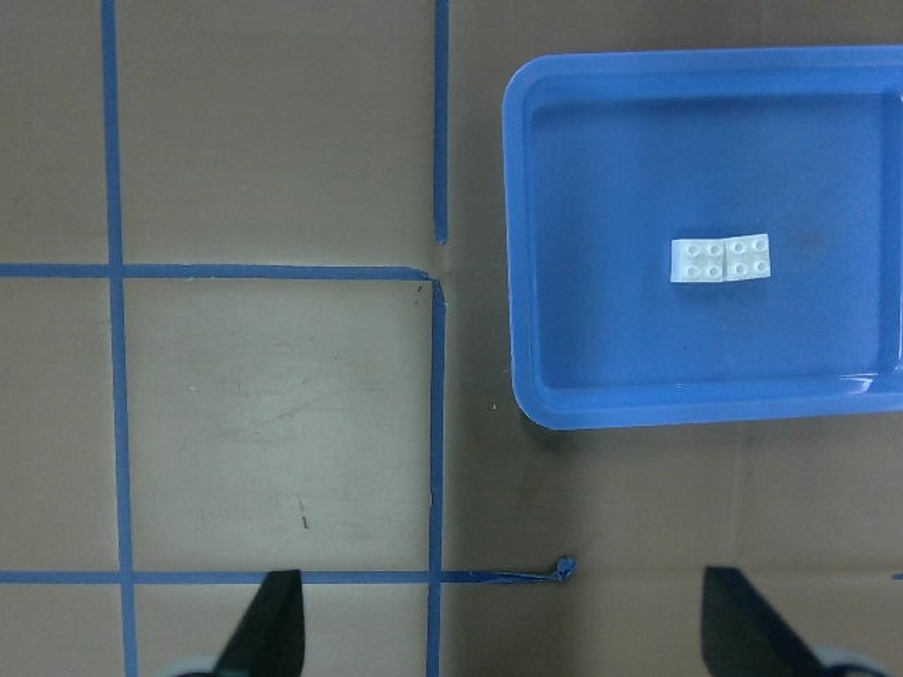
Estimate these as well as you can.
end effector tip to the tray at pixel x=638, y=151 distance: 40.8 cm
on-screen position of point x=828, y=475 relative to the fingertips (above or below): above
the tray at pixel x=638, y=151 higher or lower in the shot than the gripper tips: higher
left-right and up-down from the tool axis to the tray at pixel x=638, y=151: 12.6 cm to the right, 16.5 cm up
